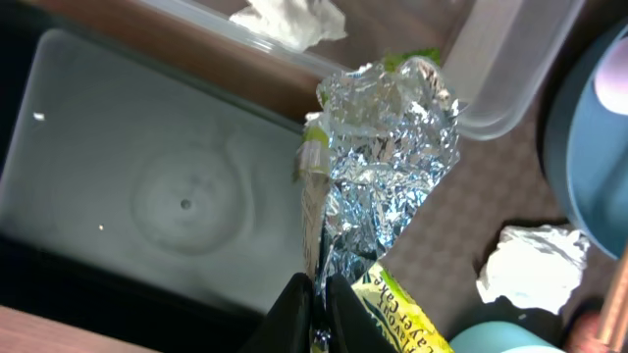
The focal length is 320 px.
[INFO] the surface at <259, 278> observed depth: 25.8cm.
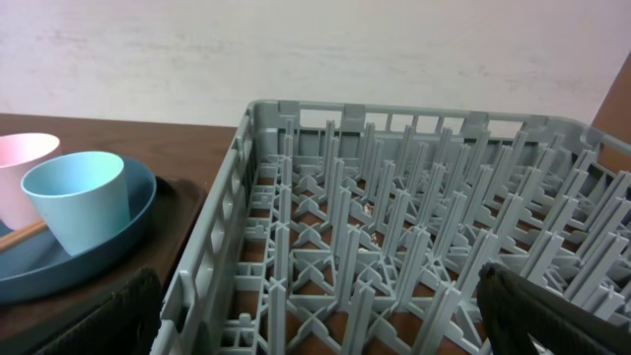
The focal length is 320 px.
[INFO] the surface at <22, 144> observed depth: 33.1cm.
